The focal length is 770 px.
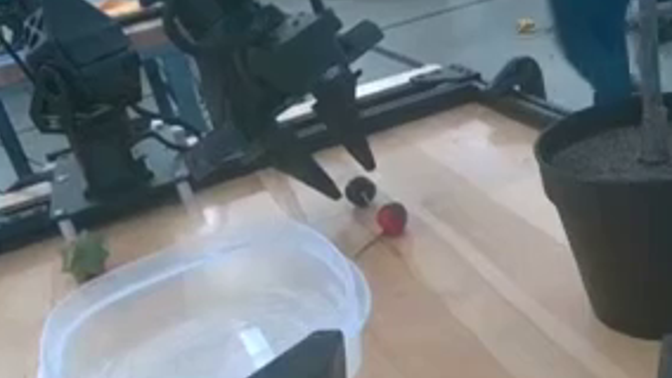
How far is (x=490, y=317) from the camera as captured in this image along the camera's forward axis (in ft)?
1.399

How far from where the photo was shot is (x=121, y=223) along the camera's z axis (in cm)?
71.8

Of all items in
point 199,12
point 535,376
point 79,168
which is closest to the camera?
point 535,376

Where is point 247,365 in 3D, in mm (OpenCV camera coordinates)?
(-49, 100, 437)

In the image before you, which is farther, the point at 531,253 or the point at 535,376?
the point at 531,253

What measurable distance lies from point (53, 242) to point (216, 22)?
277 millimetres

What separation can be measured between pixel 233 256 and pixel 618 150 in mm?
249

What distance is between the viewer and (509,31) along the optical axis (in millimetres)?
3730

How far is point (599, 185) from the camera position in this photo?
1.123 feet

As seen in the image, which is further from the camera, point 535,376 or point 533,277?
point 533,277

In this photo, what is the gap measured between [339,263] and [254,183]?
0.995 feet

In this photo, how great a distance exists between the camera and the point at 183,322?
1.619ft

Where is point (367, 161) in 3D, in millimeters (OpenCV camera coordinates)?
(28, -21, 629)

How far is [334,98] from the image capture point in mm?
603

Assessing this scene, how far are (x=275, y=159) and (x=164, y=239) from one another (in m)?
0.132

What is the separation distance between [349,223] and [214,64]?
151mm

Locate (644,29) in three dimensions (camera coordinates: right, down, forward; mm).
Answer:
(145, -75, 350)

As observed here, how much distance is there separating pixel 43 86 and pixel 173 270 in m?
0.296

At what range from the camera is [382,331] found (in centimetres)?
44.4

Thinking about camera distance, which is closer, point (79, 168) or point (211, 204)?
point (211, 204)

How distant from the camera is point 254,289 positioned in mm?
504

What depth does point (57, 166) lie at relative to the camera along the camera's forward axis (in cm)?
81.3

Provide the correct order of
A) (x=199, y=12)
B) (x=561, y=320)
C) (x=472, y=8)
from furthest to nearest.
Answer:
1. (x=472, y=8)
2. (x=199, y=12)
3. (x=561, y=320)
